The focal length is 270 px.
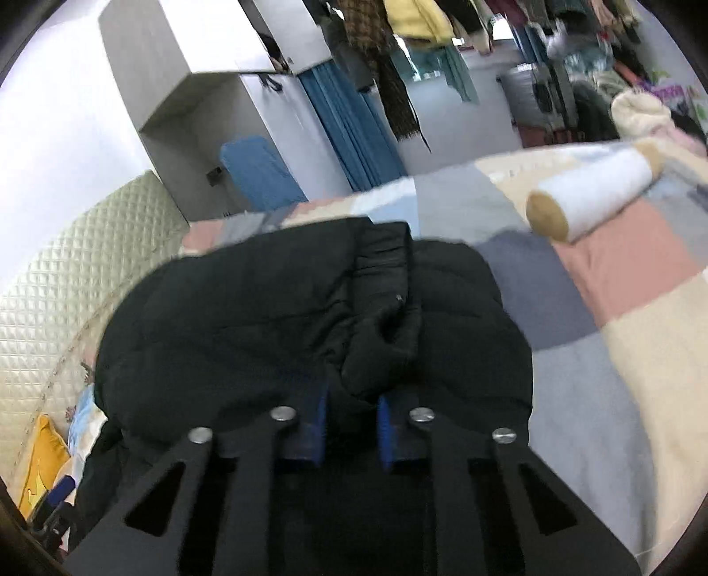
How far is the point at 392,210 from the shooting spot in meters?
0.54

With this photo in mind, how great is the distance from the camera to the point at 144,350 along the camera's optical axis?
151 millimetres

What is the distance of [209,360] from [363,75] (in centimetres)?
152.4

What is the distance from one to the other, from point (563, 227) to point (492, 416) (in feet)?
0.81

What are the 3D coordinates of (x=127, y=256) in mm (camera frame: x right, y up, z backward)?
(-895, 143, -815)

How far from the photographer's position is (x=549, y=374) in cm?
16.4

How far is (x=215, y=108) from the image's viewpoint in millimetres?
1089

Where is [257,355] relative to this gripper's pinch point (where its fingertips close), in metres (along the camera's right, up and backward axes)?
(-0.051, 0.002, -0.009)

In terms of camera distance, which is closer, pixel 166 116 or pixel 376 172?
pixel 166 116

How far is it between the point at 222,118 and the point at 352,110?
37.03 inches

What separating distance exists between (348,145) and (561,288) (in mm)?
1938

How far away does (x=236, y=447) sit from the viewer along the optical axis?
62 millimetres

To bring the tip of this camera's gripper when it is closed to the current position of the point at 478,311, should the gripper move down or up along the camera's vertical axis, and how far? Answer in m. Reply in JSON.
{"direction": "up", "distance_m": 0.025}

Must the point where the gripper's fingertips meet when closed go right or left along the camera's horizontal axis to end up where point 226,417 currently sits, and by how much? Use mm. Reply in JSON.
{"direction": "left", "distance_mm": 63}

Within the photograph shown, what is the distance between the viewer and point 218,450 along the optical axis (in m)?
0.06

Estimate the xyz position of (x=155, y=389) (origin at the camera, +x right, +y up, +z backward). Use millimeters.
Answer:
(-121, -60, -129)

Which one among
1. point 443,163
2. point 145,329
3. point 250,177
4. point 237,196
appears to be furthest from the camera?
point 443,163

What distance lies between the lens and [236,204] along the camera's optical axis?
1.48m

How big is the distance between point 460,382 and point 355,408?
5.8cm

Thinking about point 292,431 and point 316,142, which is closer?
point 292,431

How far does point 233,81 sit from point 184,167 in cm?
52.4

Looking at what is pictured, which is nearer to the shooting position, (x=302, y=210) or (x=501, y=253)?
(x=501, y=253)

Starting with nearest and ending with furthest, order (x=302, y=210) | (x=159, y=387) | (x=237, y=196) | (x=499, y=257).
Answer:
1. (x=159, y=387)
2. (x=499, y=257)
3. (x=302, y=210)
4. (x=237, y=196)

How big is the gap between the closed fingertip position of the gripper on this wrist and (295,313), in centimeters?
4.3

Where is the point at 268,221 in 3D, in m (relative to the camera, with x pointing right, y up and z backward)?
(-0.281, 0.241, -0.886)

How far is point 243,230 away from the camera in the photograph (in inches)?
35.06

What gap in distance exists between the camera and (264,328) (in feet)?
0.47
